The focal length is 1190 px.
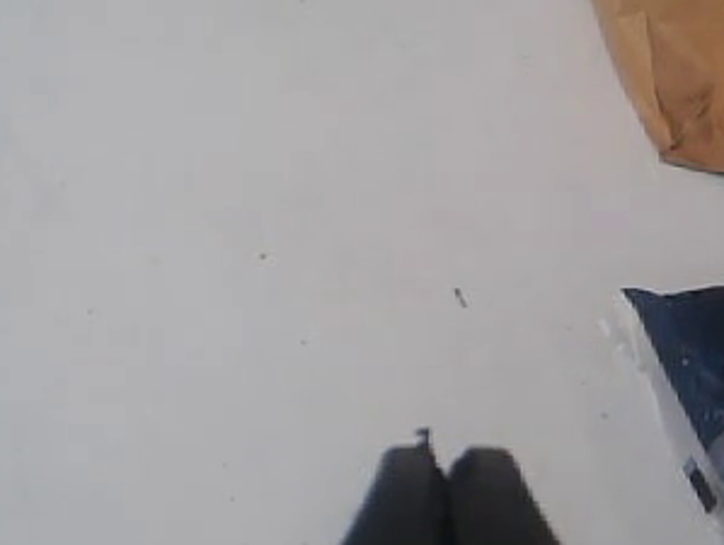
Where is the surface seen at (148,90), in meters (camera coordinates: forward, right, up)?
(0.380, -0.067, 0.058)

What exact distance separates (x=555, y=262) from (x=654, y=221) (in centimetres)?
3.7

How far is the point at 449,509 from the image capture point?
10.1 centimetres

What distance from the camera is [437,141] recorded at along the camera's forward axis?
36.9cm

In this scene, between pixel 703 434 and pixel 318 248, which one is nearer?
pixel 703 434

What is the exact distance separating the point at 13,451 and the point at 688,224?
19.6cm

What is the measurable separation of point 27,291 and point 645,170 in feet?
0.603

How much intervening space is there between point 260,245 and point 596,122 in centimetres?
12.1

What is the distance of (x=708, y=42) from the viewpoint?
35.1 cm

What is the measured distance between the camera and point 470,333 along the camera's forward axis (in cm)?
31.3

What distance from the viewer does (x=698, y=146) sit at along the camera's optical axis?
1.190 ft

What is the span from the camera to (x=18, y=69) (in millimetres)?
384

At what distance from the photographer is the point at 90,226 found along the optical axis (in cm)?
33.5

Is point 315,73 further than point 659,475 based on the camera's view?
Yes

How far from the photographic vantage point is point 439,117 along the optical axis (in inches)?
14.86

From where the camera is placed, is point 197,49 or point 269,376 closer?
point 269,376

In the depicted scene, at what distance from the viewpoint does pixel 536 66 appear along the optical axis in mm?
399

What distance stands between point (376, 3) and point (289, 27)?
35 mm

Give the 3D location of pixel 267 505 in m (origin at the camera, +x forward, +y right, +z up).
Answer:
(0.274, -0.021, -0.052)

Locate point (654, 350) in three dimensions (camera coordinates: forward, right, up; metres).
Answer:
(0.299, 0.074, -0.020)

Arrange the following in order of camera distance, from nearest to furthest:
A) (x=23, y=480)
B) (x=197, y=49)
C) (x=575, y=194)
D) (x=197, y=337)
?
(x=23, y=480) < (x=197, y=337) < (x=575, y=194) < (x=197, y=49)

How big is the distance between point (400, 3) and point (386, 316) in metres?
0.151

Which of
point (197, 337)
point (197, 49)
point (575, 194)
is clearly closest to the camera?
point (197, 337)
